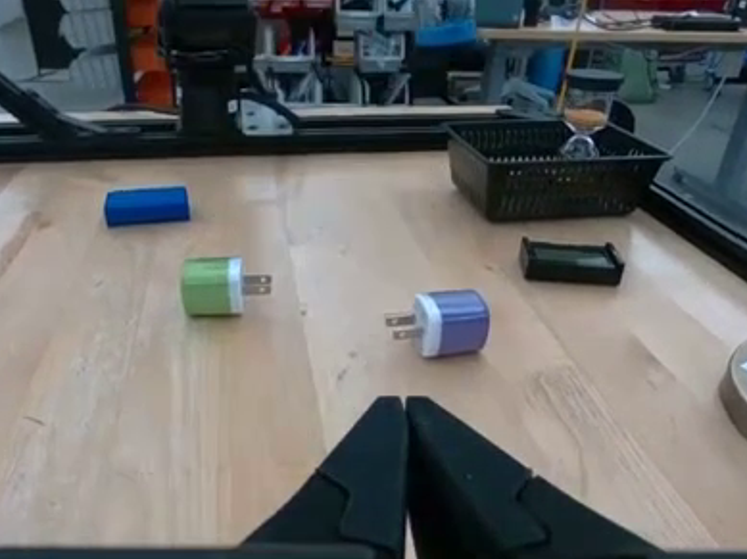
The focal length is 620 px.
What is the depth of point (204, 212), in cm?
50.2
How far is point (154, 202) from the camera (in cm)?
47.4
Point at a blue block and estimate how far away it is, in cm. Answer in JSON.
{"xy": [135, 206], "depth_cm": 46.9}
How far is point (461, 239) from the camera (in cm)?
46.8
